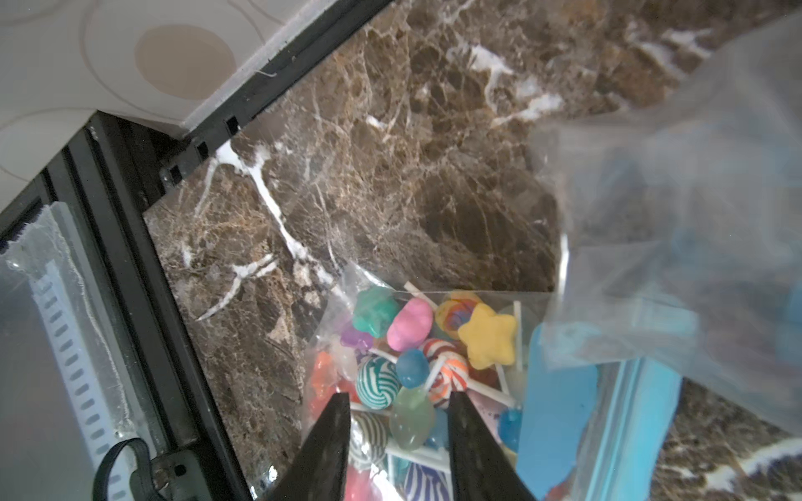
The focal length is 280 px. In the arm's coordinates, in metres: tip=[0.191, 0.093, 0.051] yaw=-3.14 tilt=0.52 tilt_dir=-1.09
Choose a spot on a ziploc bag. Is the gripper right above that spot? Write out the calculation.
Ziploc bag: pixel (347, 304)
Spot straight below the gripper: (409, 382)
Error right in the image: about -0.035 m
Error up in the image: about 0.026 m
Image right, in the arm's axes = (cos(yaw), sin(yaw)) = (cos(-3.14), sin(-3.14)) = (-1.000, -0.002)
Image up, in the arm's axes = (-sin(yaw), cos(yaw)) = (0.002, -1.000)
Move = error right * image right + error up * image up = -0.035 * (-1.000, -0.002) + 0.026 * (0.002, -1.000) = (0.035, -0.026) m
Goal = tip + move = (0.191, 0.093) + (0.035, -0.026) = (0.226, 0.067) m
Distance to move = sqrt(0.035^2 + (-0.026)^2) = 0.044 m
Lined up (within 0.02 m)? 0.044 >= 0.02, so no
